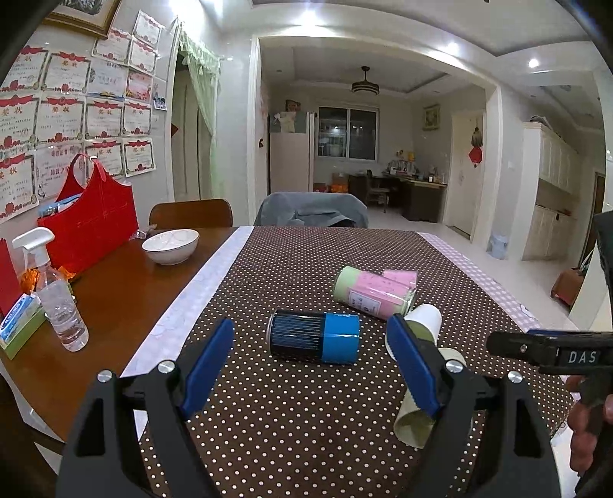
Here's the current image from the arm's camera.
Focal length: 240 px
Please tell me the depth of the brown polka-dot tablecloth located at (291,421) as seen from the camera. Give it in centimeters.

20.7

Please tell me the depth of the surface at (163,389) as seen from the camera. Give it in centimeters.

5.7

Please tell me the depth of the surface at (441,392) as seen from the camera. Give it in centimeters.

5.6

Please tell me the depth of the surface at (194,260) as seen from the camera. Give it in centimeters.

57.2

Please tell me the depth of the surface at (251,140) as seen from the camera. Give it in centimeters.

215.2

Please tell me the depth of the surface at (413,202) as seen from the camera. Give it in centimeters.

363.5

